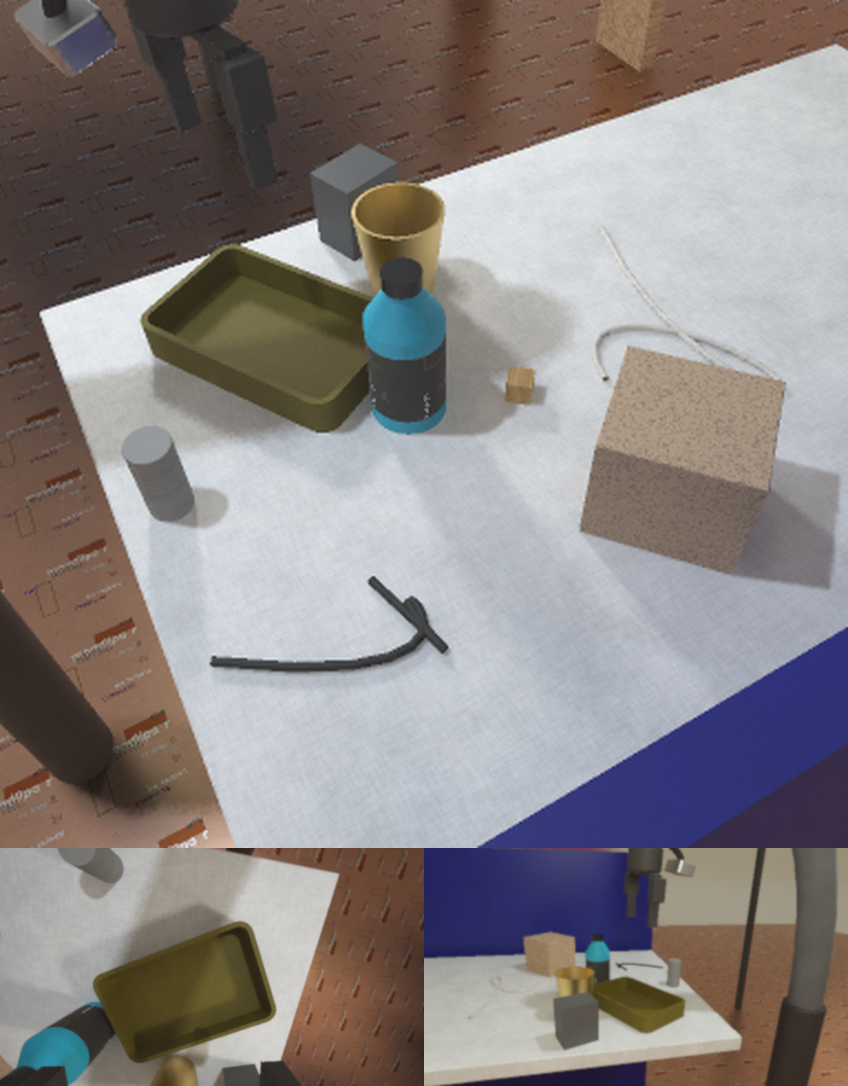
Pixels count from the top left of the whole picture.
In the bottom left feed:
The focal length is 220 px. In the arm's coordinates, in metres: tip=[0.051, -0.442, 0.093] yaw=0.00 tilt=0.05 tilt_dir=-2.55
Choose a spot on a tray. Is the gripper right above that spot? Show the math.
Tray: at (187, 993)
Where the gripper would land: (189, 986)
Offset right in the picture ≈ -0.002 m
Offset up in the picture ≈ -0.010 m
Picture right, in the arm's axes = (cos(yaw), sin(yaw)) = (cos(0.00), sin(0.00)) = (1.000, 0.000)
Picture up, in the arm's axes = (-sin(yaw), cos(yaw)) = (0.000, 1.000)
Move = offset right * picture right + offset up * picture up = -0.002 * (1.000, 0.000) + (-0.010) * (0.000, 1.000) = (-0.002, -0.010) m
New position = tip + move = (0.051, -0.442) + (-0.002, -0.010) = (0.049, -0.452) m
Length of the move = sqrt((-0.002)^2 + (-0.010)^2) = 0.010 m
Lined up (within 0.02 m)? 0.010 < 0.02, so yes
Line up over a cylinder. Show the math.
Cylinder: at (95, 862)
Where the gripper would land: (189, 986)
Offset right in the picture ≈ -0.080 m
Offset up in the picture ≈ 0.133 m
Picture right, in the arm's axes = (cos(yaw), sin(yaw)) = (cos(0.00), sin(0.00)) = (1.000, 0.000)
Picture up, in the arm's axes = (-sin(yaw), cos(yaw)) = (0.000, 1.000)
Move = offset right * picture right + offset up * picture up = -0.080 * (1.000, 0.000) + 0.133 * (0.000, 1.000) = (-0.080, 0.133) m
New position = tip + move = (0.051, -0.442) + (-0.080, 0.133) = (-0.029, -0.309) m
Length of the move = sqrt((-0.080)^2 + 0.133^2) = 0.155 m
Already lined up (within 0.02 m)? 0.155 >= 0.02, so no
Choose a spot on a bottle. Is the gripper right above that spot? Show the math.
Bottle: at (62, 1046)
Where the gripper would land: (189, 986)
Offset right in the picture ≈ -0.114 m
Offset up in the picture ≈ -0.033 m
Picture right, in the arm's axes = (cos(yaw), sin(yaw)) = (cos(0.00), sin(0.00)) = (1.000, 0.000)
Picture up, in the arm's axes = (-sin(yaw), cos(yaw)) = (0.000, 1.000)
Move = offset right * picture right + offset up * picture up = -0.114 * (1.000, 0.000) + (-0.033) * (0.000, 1.000) = (-0.114, -0.033) m
New position = tip + move = (0.051, -0.442) + (-0.114, -0.033) = (-0.063, -0.475) m
Length of the move = sqrt((-0.114)^2 + (-0.033)^2) = 0.119 m
Lined up (within 0.02 m)? 0.119 >= 0.02, so no
